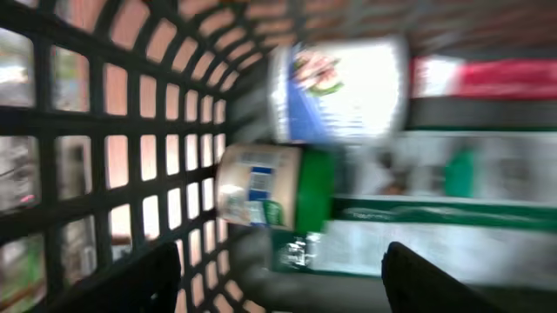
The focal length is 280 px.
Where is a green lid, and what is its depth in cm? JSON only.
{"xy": [316, 181], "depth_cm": 19.9}
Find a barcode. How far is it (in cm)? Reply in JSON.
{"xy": [252, 159], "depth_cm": 20.9}
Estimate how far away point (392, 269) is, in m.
0.088
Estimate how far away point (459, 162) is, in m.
0.232
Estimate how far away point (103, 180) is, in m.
0.128
